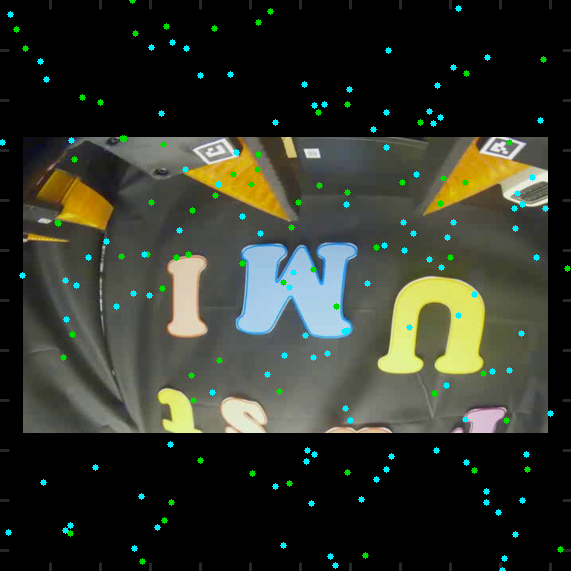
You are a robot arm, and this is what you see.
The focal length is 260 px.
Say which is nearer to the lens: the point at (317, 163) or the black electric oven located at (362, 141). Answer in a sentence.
Looking at the point at (317, 163) and the black electric oven located at (362, 141), the camera sits closer to the black electric oven located at (362, 141).
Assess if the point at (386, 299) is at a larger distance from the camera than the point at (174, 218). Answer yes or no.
No.
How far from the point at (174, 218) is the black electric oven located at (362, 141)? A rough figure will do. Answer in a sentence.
The distance of the black electric oven located at (362, 141) from the point at (174, 218) is about 75cm.
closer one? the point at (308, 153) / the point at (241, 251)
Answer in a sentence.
Measured from the camera, the closer of the point at (308, 153) and the point at (241, 251) is the point at (308, 153).
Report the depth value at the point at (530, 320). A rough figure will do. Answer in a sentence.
The picture puts the point at (530, 320) at a depth of 52cm.
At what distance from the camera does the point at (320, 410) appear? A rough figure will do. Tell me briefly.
The depth at the point at (320, 410) is 73cm.
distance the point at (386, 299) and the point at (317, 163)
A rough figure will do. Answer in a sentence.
The point at (317, 163) lies at a distance from the point at (386, 299) of about 46cm.
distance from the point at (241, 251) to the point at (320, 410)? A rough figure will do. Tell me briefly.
The point at (241, 251) and the point at (320, 410) are 63cm apart.
